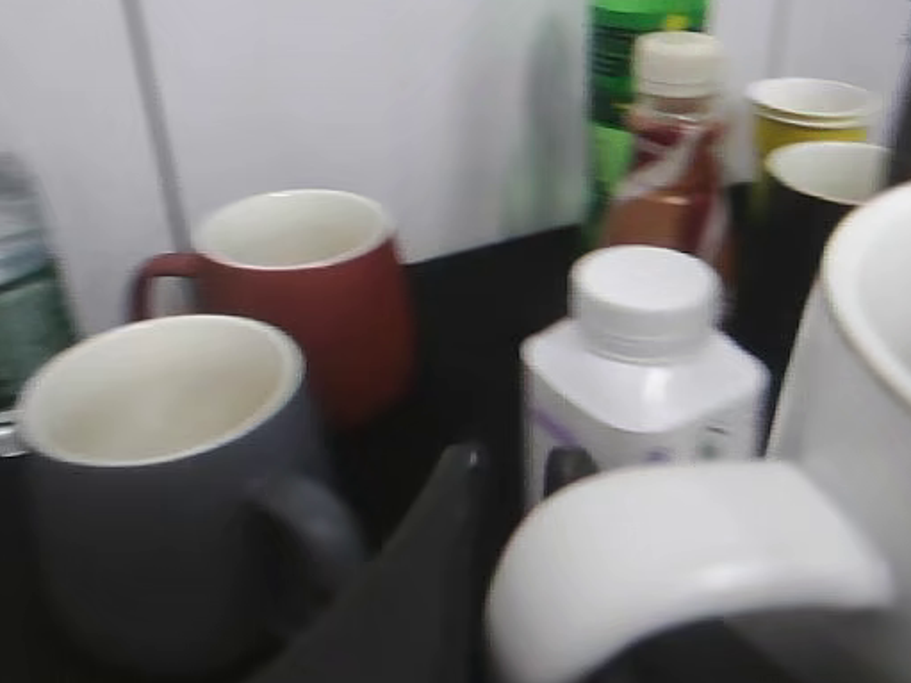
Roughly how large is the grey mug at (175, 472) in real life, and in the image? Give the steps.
Physical size ≈ 11.1 cm
Opposite edges: (150, 319), (208, 669)
Size in the image = sqrt((208 - 150)^2 + (669 - 319)^2) = 355 px
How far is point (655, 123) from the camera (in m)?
0.33
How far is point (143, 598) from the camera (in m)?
0.24
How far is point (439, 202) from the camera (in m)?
0.50
